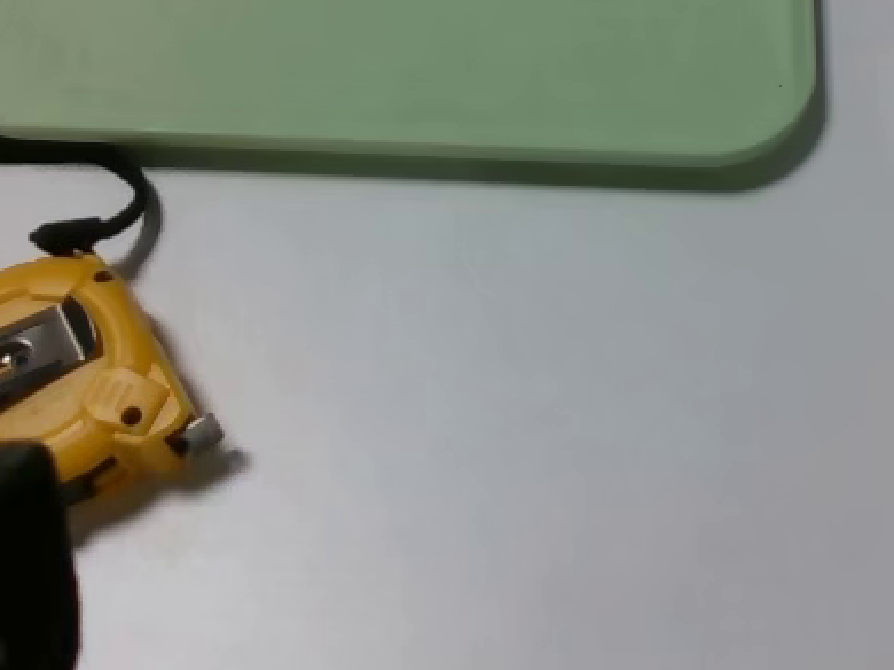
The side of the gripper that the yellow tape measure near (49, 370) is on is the left.
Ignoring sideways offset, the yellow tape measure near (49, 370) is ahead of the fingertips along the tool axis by 0.21 m.
